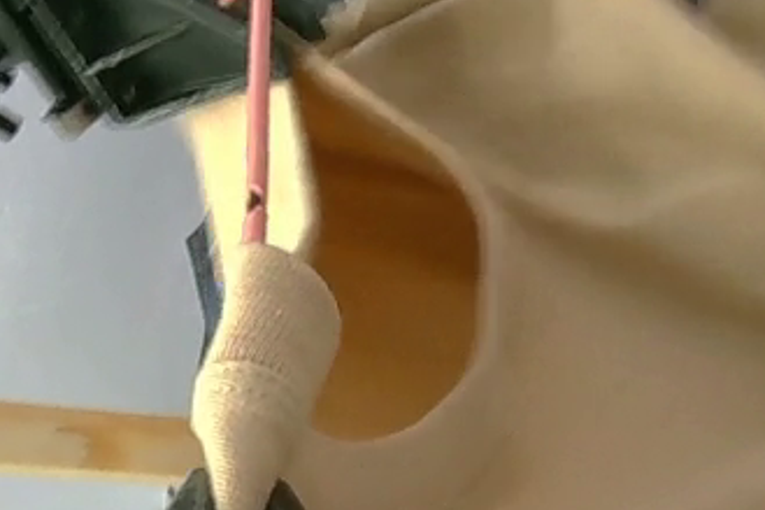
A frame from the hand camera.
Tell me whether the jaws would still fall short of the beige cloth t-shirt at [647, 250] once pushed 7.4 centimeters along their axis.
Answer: Yes
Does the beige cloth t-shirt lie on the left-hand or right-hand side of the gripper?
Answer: right
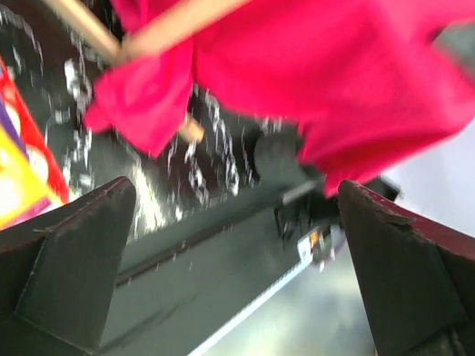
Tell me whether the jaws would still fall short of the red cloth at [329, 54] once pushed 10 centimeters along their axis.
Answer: Yes
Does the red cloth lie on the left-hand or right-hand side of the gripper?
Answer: right
